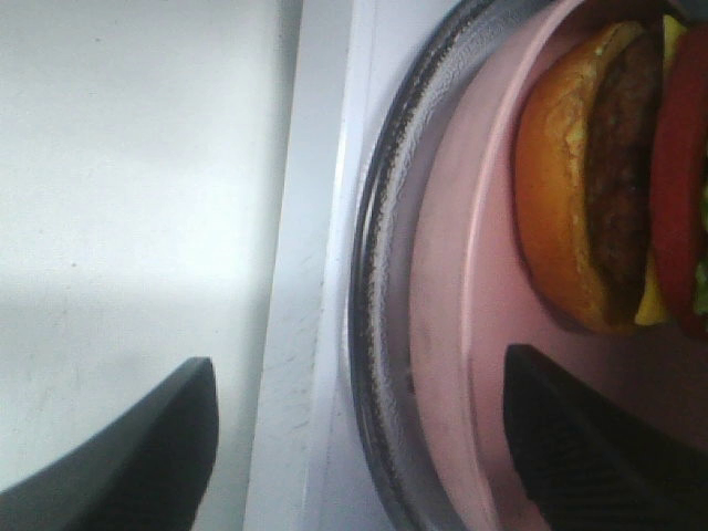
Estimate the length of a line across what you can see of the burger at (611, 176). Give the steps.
Physical size ≈ 10.1 cm
Edges: (611, 24), (611, 332)
Size in the image = 332 - 24 = 308 px
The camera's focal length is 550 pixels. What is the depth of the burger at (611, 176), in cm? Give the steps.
Depth = focal length · physical size / size in the image = 550 · 10.1 / 308 = 18.0 cm
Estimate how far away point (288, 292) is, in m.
0.167
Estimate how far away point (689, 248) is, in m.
0.153
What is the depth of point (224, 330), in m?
0.187
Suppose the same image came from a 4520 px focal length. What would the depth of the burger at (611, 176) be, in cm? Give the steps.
Depth = focal length · physical size / size in the image = 4520 · 10.1 / 308 = 148.2 cm
